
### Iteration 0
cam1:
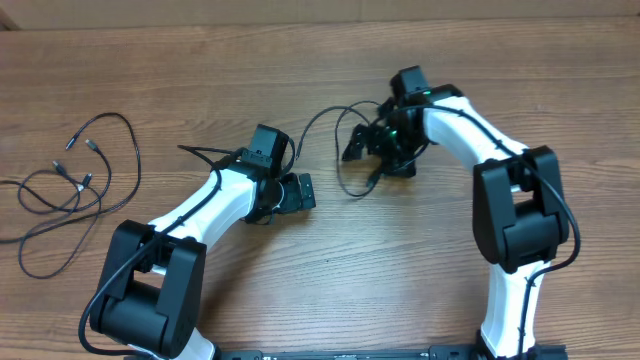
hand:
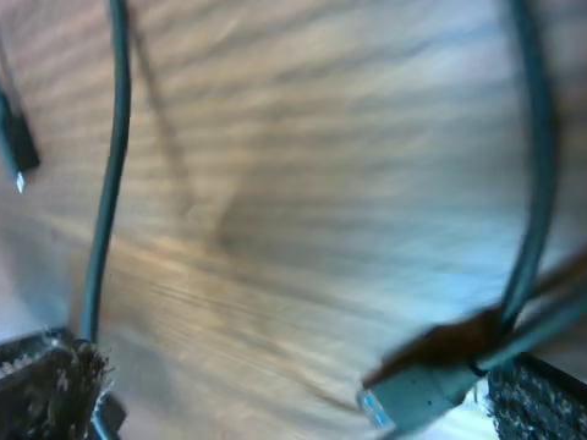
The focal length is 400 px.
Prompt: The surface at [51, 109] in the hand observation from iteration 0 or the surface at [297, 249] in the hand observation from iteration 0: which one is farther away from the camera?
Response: surface at [51, 109] in the hand observation from iteration 0


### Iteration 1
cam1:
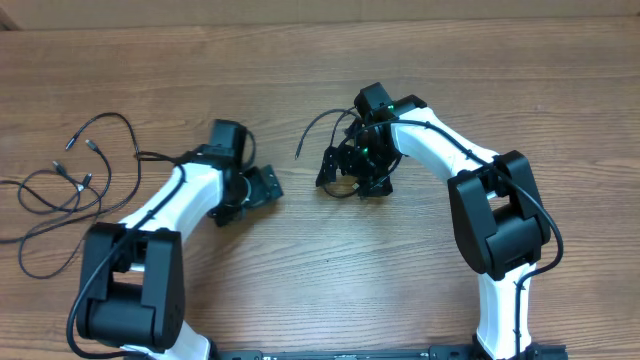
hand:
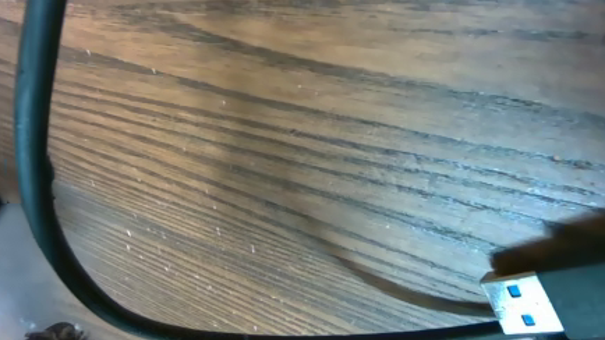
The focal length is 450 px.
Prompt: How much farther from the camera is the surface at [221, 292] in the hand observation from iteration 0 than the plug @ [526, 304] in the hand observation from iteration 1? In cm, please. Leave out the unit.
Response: 5.4

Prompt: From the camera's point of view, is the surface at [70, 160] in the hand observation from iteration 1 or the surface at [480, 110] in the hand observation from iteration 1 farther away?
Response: surface at [70, 160] in the hand observation from iteration 1

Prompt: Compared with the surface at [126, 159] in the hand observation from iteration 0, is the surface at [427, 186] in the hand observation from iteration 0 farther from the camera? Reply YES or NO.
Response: NO

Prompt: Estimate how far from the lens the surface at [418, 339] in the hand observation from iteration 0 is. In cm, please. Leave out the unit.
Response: 10.5

